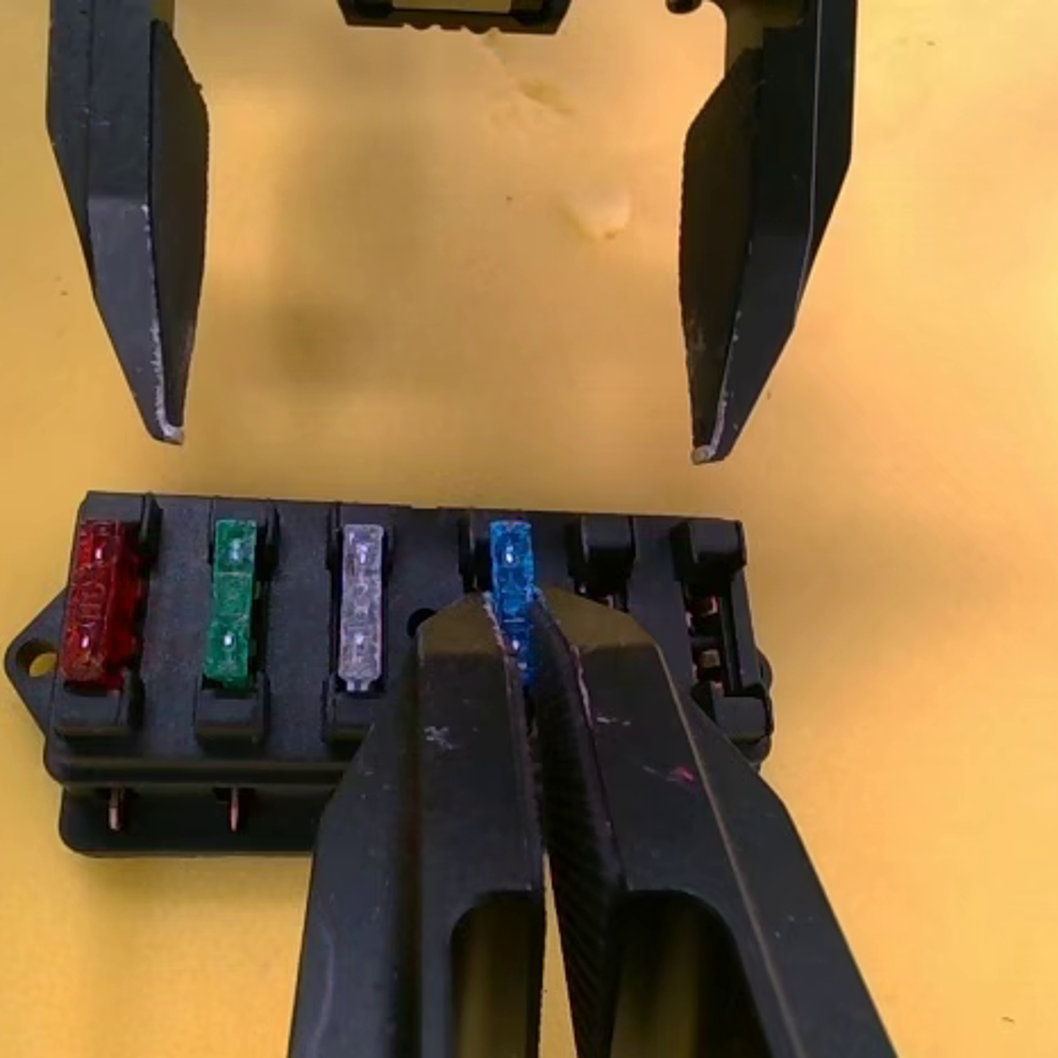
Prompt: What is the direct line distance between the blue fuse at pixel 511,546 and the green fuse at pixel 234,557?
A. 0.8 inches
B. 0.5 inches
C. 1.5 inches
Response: C

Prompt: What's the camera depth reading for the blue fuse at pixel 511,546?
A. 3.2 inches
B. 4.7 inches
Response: B

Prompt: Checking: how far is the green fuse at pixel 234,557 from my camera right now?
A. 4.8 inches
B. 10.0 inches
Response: A

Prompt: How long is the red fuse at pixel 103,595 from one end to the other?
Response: 0.9 inches

